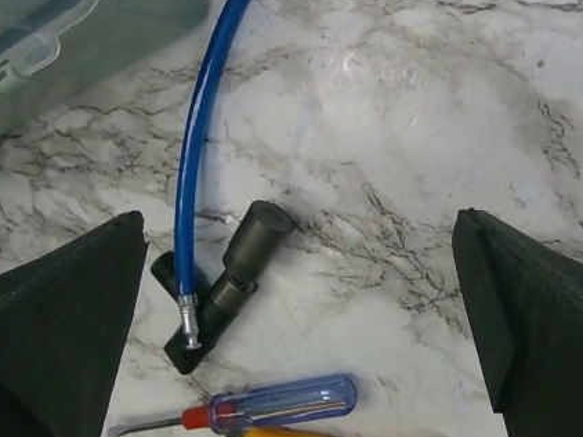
Distance from the jaw tips to the screwdriver at (252, 404) along the approach axis in centimetres?
The approach depth from the fingertips to the screwdriver at (252, 404) is about 1.4 centimeters.

Pick whichever of the black fitting at (239, 252) and the blue hose at (209, 73) is closer to the fingertips.
For the black fitting at (239, 252) versus the blue hose at (209, 73), the item nearer the tool tip is the black fitting.

Should the jaws be shifted right to match up with the screwdriver at (252, 404)? Return a boolean.
False

